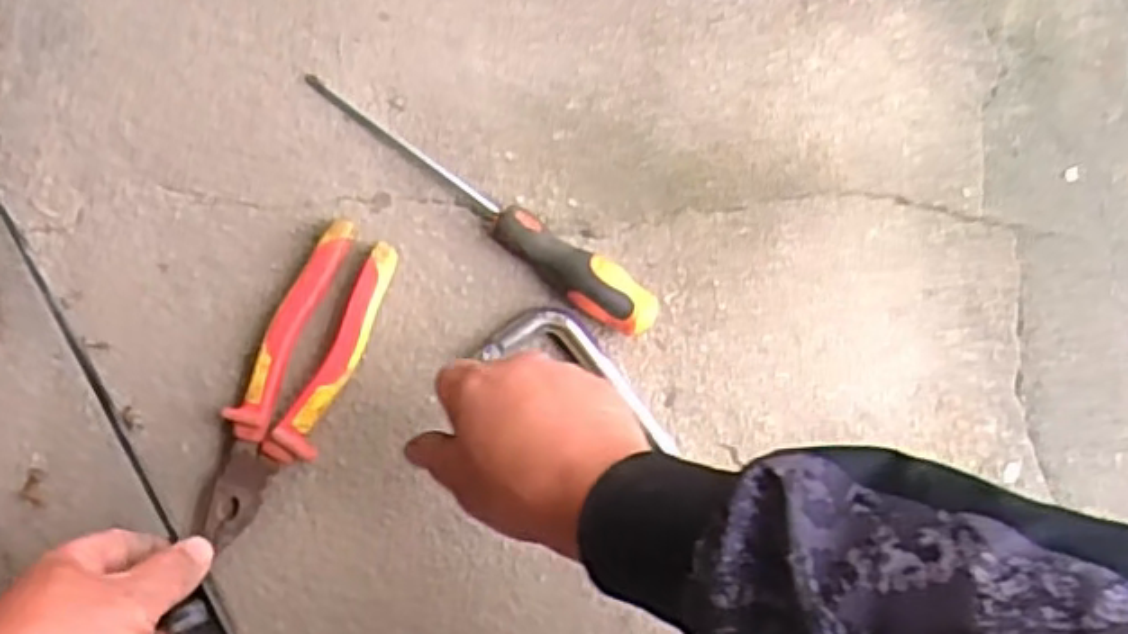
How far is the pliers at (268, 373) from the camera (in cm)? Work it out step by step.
Opposite edges: (378, 241), (217, 550)
Real size parallel to the image plane: about 21.0 cm
Apparent size = sqrt((378 - 217)^2 + (550 - 241)^2) = 348 px
Focal length: about 1030 px
Distance from the camera = focal length * real size / apparent size = 1030 * 21.0 / 348 = 62.2 cm
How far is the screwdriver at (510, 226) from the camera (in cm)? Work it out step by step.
Opposite edges: (305, 80), (658, 300)
Real size parallel to the image plane: about 25.7 cm
Apparent size = sqrt((658 - 305)^2 + (300 - 80)^2) = 416 px
Distance from the camera = focal length * real size / apparent size = 1030 * 25.7 / 416 = 63.6 cm
